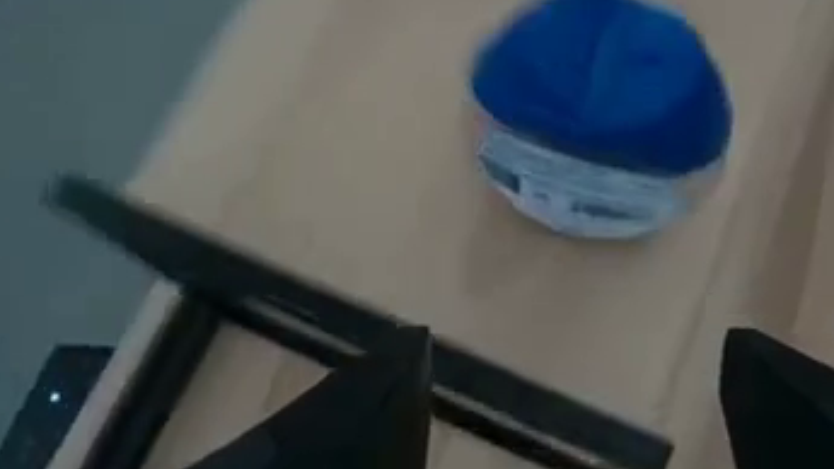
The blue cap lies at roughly 8 inches from the camera.
